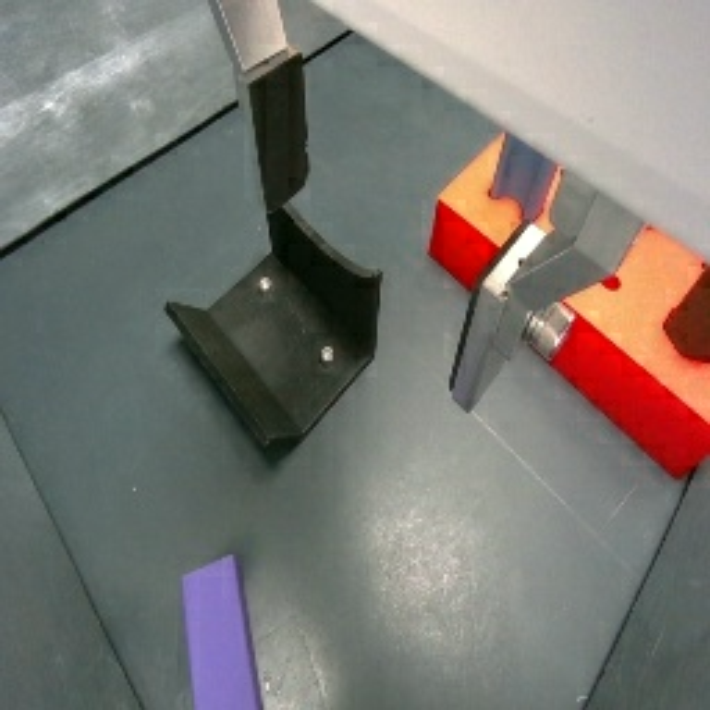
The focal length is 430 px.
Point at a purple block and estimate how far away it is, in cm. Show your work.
Pixel: (223, 669)
Edges: (190, 641), (247, 632)
Span in pixels = sqrt((247 - 190)**2 + (641 - 632)**2) = 58 px
True span ~ 3.2 cm
Distance = focal length * true span / span in pixels = 430 * 3.2 / 58 = 23.7 cm
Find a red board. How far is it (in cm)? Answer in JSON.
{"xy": [617, 353], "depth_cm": 29.3}
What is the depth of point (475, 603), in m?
0.267
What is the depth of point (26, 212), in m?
0.390
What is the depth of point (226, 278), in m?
0.379
